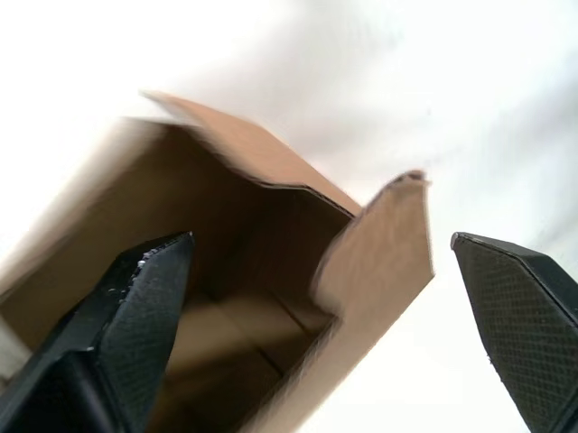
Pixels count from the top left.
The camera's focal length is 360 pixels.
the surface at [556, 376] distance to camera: 6.0 cm
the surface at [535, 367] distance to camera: 6.5 cm
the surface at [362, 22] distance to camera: 20.8 cm
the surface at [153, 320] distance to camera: 7.1 cm
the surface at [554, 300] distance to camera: 6.1 cm
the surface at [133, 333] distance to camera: 6.5 cm
